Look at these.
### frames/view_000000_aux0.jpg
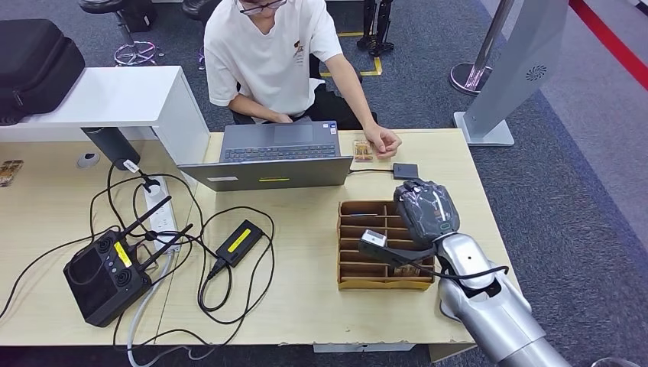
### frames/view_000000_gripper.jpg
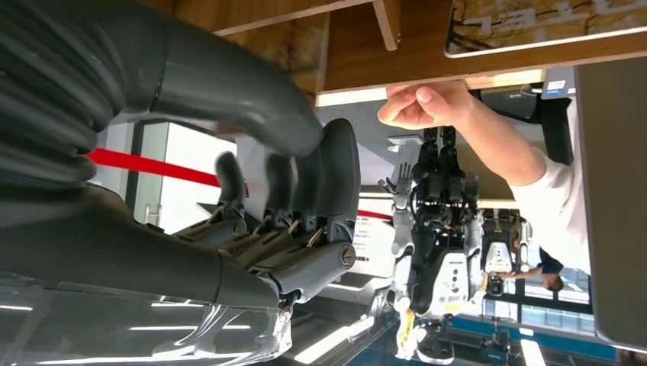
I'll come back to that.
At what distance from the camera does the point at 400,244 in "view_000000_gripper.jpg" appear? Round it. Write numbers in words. six feet
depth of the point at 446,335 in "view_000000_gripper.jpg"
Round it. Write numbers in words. six feet
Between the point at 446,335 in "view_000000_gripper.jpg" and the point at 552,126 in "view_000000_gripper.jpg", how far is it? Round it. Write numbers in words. five feet
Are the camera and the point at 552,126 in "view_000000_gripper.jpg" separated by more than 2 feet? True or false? true
